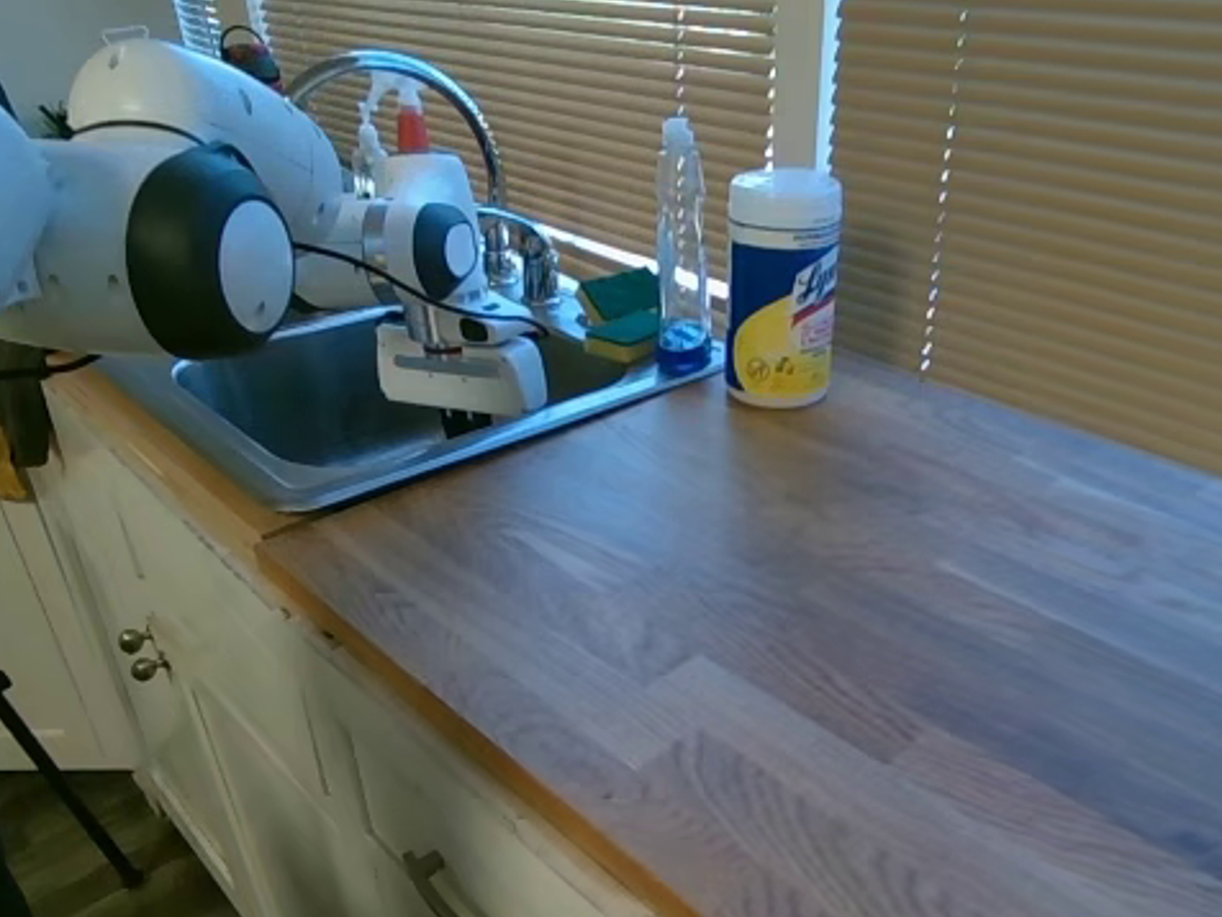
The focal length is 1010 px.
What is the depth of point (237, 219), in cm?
50.6
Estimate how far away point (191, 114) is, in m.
0.557
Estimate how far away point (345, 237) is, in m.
0.872
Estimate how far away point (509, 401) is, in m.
1.013
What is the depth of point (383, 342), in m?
1.064
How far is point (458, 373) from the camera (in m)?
1.033
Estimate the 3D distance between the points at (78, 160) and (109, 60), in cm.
9.3
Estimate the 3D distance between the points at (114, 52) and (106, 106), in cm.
3.3
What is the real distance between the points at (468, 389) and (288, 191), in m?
0.402
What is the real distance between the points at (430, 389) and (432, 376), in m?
0.016
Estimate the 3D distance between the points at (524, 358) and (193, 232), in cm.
51.8
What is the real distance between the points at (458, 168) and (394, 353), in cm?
21.3
